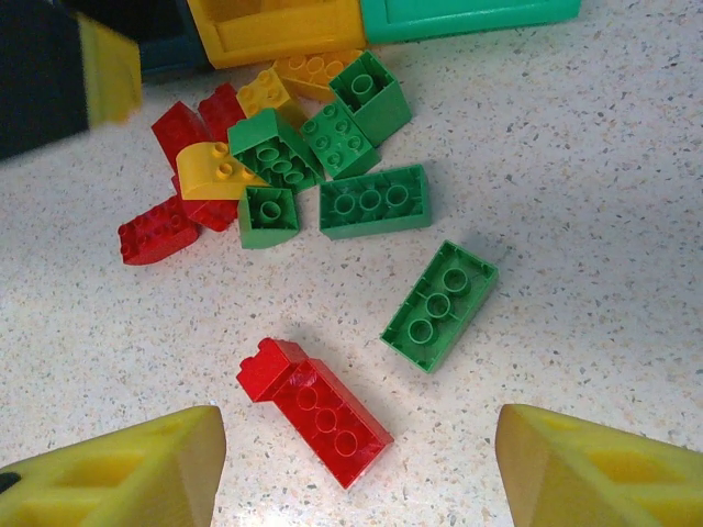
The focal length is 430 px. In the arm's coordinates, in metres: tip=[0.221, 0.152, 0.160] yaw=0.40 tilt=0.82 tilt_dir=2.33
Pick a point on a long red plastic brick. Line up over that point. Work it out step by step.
Long red plastic brick: pixel (345, 436)
Going straight down, the gripper lands at: (458, 408)
Error right in the picture ≈ -0.057 m
Error up in the picture ≈ -0.013 m
Picture right, in the arm's axes = (cos(yaw), sin(yaw)) = (cos(0.40), sin(0.40)) = (0.921, 0.389)
Picture up, in the arm's axes = (-sin(yaw), cos(yaw)) = (-0.389, 0.921)
Move = error right × picture right + error up × picture up = -0.057 × (0.921, 0.389) + (-0.013) × (-0.389, 0.921) = (-0.047, -0.034) m
Goal = tip + move = (0.221, 0.152) + (-0.047, -0.034) = (0.174, 0.118) m
Distance to move = √((-0.047)² + (-0.034)²) = 0.058 m
Already lined up (within 0.02 m)? 0.058 ≥ 0.02, so no
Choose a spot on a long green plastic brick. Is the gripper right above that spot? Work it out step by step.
Long green plastic brick: pixel (457, 280)
Going straight down, the gripper lands at: (458, 408)
Error right in the picture ≈ 0.007 m
Error up in the picture ≈ 0.067 m
Picture right, in the arm's axes = (cos(yaw), sin(yaw)) = (cos(0.40), sin(0.40)) = (0.921, 0.389)
Picture up, in the arm's axes = (-sin(yaw), cos(yaw)) = (-0.389, 0.921)
Move = error right × picture right + error up × picture up = 0.007 × (0.921, 0.389) + 0.067 × (-0.389, 0.921) = (-0.020, 0.064) m
Goal = tip + move = (0.221, 0.152) + (-0.020, 0.064) = (0.201, 0.216) m
Distance to move = √((-0.020)² + 0.064²) = 0.067 m
Lined up (within 0.02 m)? 0.067 ≥ 0.02, so no
